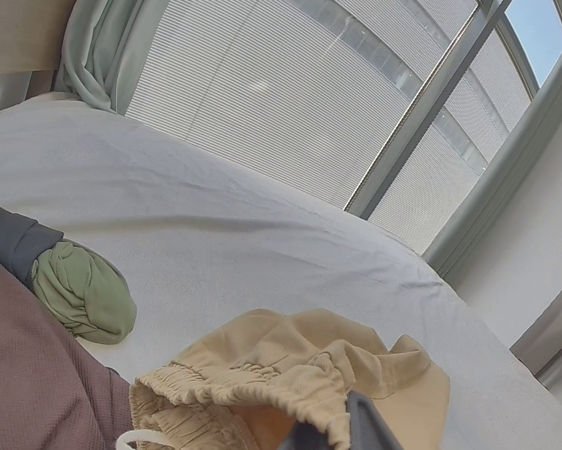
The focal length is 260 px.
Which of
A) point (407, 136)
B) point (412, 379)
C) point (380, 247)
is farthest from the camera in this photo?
point (407, 136)

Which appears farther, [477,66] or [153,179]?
[477,66]

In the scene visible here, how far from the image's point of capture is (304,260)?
613mm

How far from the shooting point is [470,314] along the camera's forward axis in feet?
2.99

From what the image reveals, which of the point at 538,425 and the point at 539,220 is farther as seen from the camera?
the point at 539,220

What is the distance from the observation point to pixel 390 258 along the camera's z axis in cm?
101.4

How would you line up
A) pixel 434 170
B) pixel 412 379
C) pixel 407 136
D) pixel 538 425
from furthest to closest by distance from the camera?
pixel 434 170, pixel 407 136, pixel 538 425, pixel 412 379

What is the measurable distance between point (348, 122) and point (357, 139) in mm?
114

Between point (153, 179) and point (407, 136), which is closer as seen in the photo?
point (153, 179)

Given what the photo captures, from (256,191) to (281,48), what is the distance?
0.71 meters

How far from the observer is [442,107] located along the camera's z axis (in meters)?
1.29

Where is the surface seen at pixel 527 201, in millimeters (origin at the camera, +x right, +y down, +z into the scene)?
(1875, -254, 1466)

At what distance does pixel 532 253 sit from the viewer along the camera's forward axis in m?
1.34

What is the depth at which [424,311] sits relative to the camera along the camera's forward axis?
0.69 m

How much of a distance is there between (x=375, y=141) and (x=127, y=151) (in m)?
1.25

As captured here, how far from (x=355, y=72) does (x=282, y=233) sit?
1.02 m

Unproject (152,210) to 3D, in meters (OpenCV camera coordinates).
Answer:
(-0.244, -0.032, 0.486)

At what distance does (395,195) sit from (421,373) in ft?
4.60

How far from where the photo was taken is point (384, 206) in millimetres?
1517

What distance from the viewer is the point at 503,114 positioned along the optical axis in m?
1.38

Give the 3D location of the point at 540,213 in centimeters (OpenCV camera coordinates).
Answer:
(191.0, -15.4, 135.8)

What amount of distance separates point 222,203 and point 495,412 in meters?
0.83

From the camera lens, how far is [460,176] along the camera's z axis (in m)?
1.55
